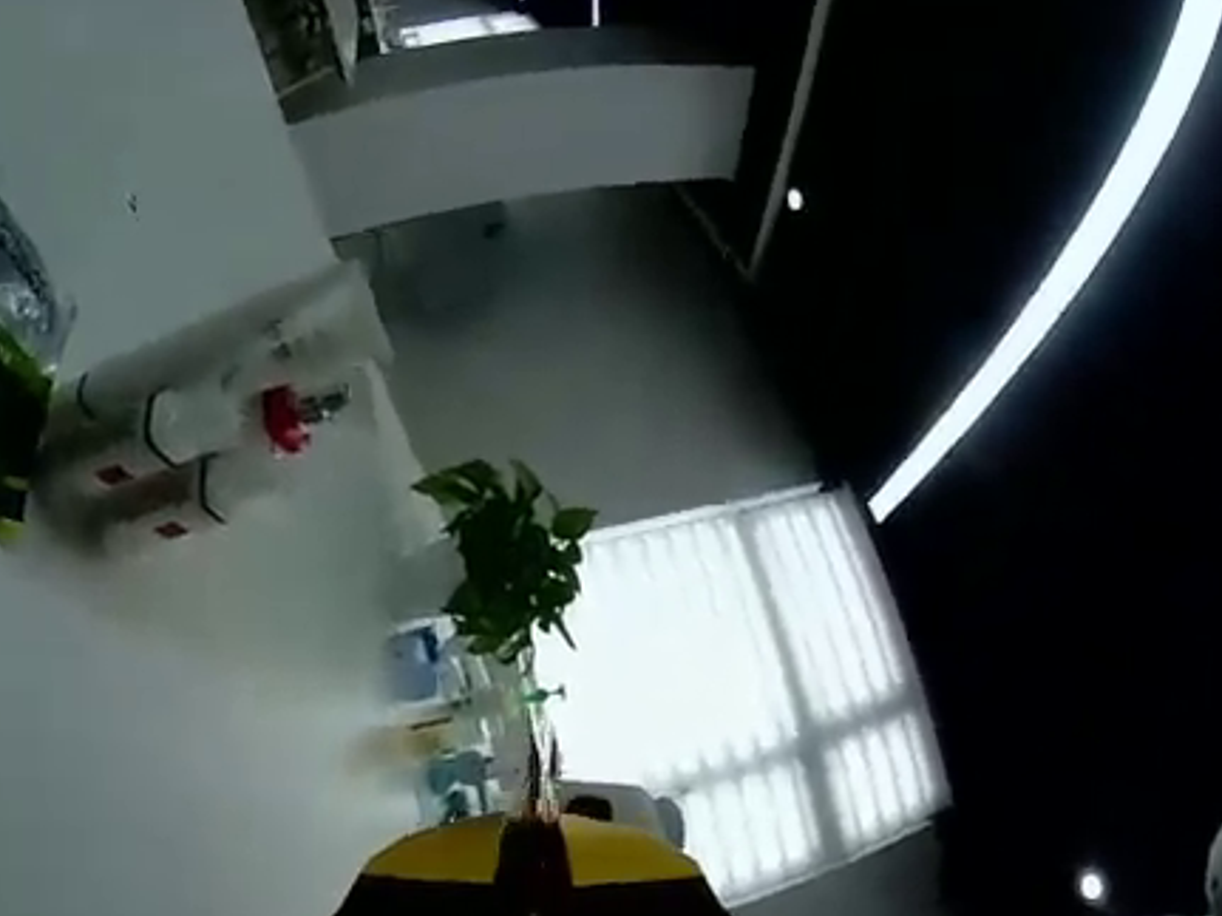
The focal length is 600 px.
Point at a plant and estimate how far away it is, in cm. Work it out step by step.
Position in the image: (514, 534)
Edge pixels: (496, 469), (539, 628)
Size in pixels = sqrt((539 - 496)^2 + (628 - 469)^2) = 165 px
Physical size ≈ 31.3 cm
Depth = focal length * physical size / size in pixels = 600 * 31.3 / 165 = 113.8 cm
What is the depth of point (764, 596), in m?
2.50
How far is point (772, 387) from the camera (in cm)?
285.8
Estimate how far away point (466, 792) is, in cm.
100.5
